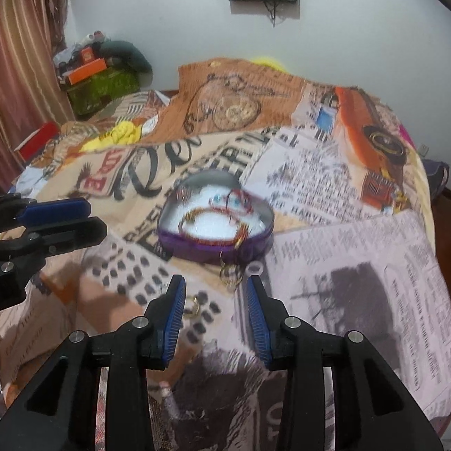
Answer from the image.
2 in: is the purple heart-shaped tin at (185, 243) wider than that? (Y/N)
Y
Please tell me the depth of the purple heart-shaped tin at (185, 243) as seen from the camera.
169 mm
